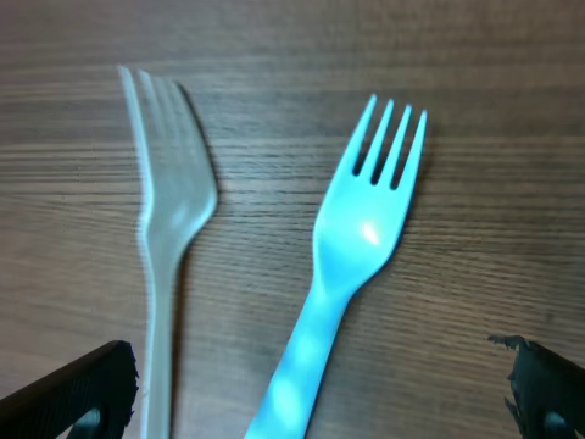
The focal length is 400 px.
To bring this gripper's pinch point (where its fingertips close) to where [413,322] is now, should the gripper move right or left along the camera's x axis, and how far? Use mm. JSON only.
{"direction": "right", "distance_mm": 31}

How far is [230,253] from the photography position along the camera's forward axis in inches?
5.53

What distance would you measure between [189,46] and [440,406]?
0.147 m

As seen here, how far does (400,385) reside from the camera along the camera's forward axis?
0.125m

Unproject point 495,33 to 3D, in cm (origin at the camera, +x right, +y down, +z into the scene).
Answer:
(6.1, -5.5, 11.2)

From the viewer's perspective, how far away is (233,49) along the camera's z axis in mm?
137

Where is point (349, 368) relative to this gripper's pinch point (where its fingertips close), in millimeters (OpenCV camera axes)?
(11, 16, 35)

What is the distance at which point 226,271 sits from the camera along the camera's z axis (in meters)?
0.141

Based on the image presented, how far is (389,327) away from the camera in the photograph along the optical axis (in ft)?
0.412

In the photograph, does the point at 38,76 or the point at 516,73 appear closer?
the point at 516,73

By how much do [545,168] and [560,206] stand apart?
0.012 m

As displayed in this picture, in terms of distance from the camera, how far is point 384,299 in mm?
125

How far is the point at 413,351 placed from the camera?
0.123m

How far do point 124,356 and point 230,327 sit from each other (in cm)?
5.1

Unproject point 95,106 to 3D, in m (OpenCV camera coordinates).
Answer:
(-0.073, -0.042, 0.154)

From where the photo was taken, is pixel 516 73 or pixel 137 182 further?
pixel 137 182

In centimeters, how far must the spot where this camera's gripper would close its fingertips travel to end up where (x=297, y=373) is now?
4.1

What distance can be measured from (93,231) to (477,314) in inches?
5.51

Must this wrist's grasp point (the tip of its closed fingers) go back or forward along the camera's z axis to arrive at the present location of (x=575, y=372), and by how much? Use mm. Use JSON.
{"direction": "back", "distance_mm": 24}

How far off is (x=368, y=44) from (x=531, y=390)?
106 millimetres

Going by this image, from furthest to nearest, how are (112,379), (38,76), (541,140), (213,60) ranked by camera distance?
(38,76) → (213,60) → (541,140) → (112,379)

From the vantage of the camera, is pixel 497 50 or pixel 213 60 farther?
pixel 213 60

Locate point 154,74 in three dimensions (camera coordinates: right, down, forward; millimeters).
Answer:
(-49, -52, 146)

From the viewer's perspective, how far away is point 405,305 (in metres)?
0.124

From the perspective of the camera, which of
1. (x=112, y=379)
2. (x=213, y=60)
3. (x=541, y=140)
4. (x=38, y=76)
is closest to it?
(x=112, y=379)

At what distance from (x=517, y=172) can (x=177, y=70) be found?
11.8cm

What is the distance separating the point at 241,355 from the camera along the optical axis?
141 millimetres
